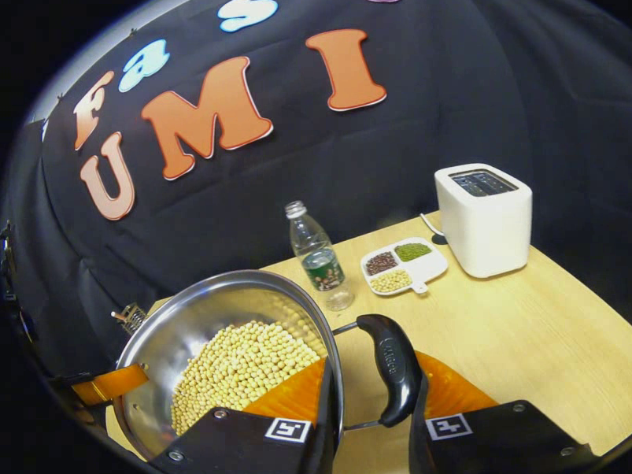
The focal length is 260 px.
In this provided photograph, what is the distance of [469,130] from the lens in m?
0.585

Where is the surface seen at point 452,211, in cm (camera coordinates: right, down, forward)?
(23.4, -5.2, 38.6)

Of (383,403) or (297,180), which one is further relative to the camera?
(297,180)

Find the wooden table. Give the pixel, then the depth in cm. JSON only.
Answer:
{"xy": [544, 339], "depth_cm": 19.9}

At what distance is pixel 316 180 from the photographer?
69.9 centimetres

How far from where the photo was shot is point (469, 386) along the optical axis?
7.8 cm

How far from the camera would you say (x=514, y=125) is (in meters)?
0.528

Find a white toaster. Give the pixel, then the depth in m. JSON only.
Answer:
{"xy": [486, 217], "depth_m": 0.300}

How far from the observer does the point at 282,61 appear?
0.534 meters

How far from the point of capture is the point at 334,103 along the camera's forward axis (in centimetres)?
59.7

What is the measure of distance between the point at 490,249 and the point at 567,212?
54.6cm

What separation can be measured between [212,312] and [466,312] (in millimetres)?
352

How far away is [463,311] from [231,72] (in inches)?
32.52

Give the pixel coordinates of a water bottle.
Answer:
[320, 257]

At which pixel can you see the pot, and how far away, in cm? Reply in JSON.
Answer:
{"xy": [206, 308], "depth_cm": 26.3}

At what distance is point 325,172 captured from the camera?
0.689 metres

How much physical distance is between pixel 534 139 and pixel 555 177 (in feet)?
0.502

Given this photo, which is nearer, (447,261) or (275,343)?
(275,343)

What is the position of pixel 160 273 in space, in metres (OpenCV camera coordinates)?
(-0.575, 0.141, 0.785)

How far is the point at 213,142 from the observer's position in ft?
2.021

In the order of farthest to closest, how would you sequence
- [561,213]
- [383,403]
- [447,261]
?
[561,213], [447,261], [383,403]
